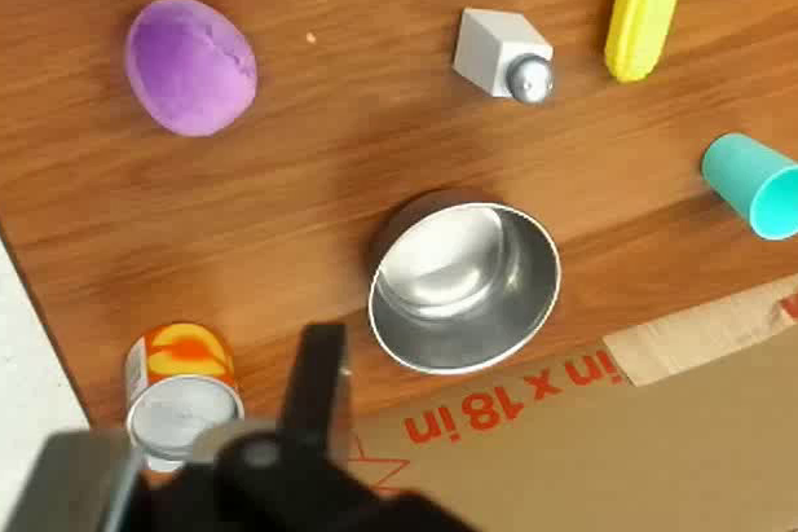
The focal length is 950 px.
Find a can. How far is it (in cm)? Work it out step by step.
Pixel: (179, 366)
Edges: (127, 417), (232, 365)
Size in pixels = √((232 - 127)² + (417 - 365)²) = 117 px
Physical size ≈ 6.5 cm
Distance from the camera = focal length × physical size / size in pixels = 950 × 6.5 / 117 = 52.8 cm
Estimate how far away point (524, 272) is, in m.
0.595
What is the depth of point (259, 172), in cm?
53.5
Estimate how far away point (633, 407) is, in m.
0.642
